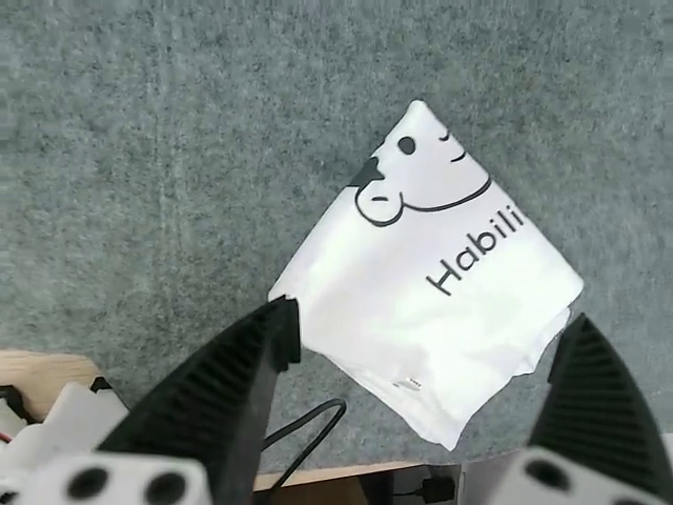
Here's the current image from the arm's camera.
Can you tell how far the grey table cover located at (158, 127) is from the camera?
24.9 centimeters
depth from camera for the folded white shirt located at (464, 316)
29.3 centimeters
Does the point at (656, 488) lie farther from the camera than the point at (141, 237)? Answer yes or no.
no
